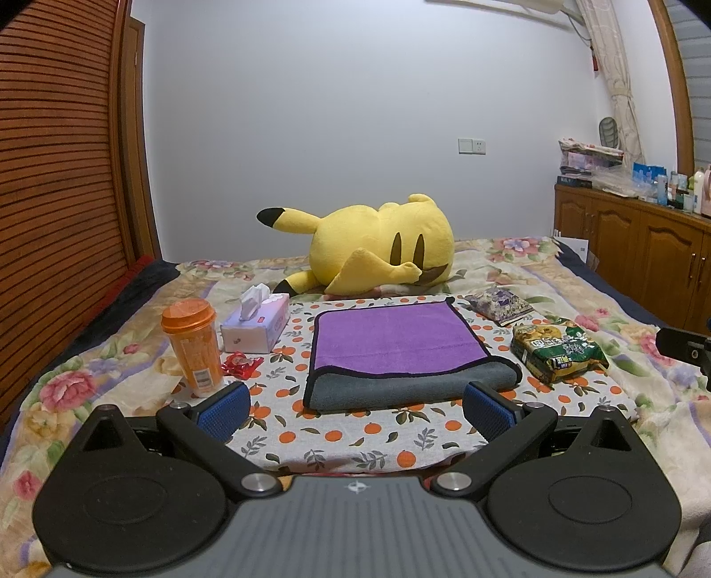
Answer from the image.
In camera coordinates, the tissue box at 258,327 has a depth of 55.3 centimetres.
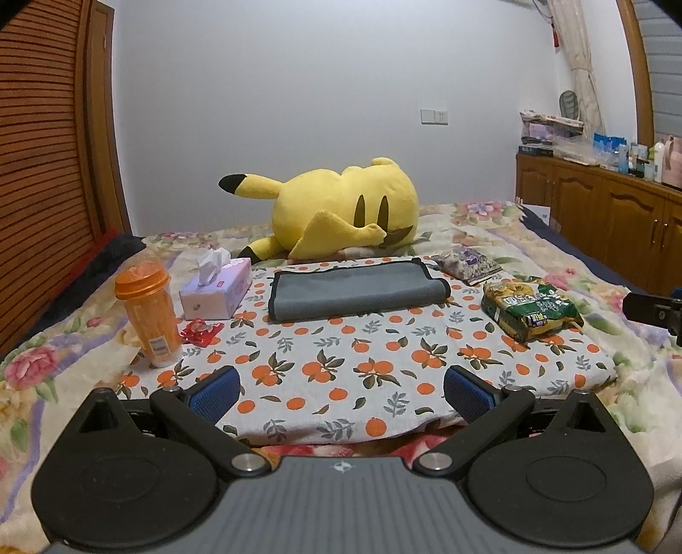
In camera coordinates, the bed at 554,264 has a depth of 69.6 centimetres.
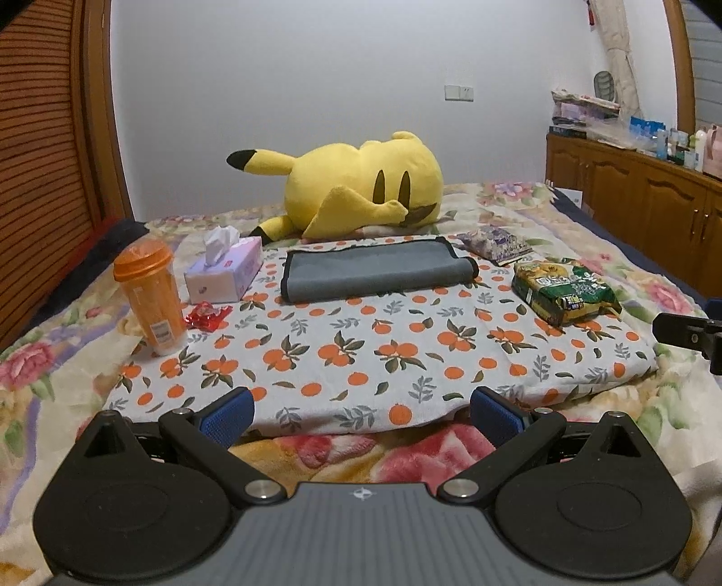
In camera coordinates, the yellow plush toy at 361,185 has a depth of 73.3 centimetres.
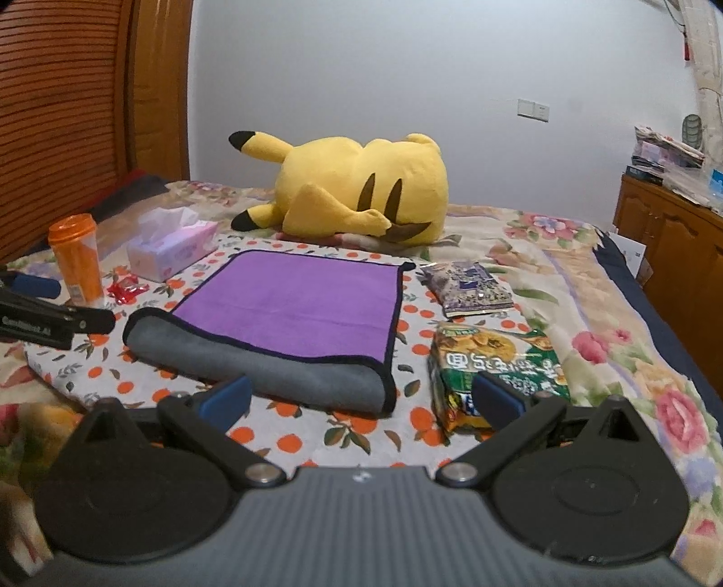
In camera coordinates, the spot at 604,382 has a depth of 35.2 centimetres.
